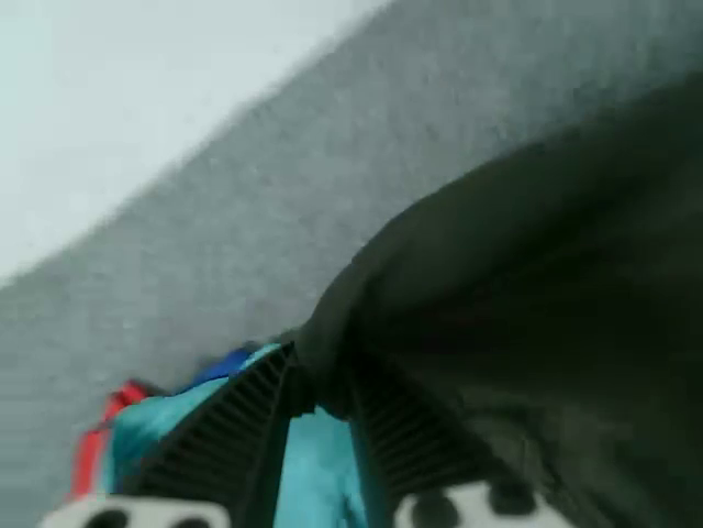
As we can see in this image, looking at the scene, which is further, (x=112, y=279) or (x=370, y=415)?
(x=112, y=279)

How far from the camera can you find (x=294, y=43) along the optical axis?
41.7cm

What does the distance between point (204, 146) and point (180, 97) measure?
0.051 m

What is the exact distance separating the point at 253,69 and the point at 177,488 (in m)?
0.400

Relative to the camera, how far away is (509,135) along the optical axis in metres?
0.333

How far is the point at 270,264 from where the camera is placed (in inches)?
15.44

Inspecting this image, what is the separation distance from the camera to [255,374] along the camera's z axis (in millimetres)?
114

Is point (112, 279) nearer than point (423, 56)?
No

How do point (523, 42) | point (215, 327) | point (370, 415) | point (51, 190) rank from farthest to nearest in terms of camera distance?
point (51, 190)
point (215, 327)
point (523, 42)
point (370, 415)

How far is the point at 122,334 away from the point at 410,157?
29.6cm

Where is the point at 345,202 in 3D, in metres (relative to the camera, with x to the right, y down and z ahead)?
(-0.004, -0.047, 0.376)

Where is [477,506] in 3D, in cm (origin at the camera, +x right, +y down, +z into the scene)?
(1.9, 3.5, 7.3)

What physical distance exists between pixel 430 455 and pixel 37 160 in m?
0.454

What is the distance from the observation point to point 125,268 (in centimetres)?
46.2

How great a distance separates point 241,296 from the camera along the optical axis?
1.304ft

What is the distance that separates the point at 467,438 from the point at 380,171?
29.6cm

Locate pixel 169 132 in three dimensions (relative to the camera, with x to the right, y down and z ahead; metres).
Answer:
(-0.161, -0.118, 0.443)

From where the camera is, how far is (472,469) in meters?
0.085

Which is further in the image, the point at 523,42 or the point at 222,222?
the point at 222,222

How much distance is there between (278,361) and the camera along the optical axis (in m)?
0.123

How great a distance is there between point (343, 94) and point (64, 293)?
335 millimetres

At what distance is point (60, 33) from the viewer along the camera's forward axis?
13.82 inches

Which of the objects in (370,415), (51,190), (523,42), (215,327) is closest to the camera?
(370,415)
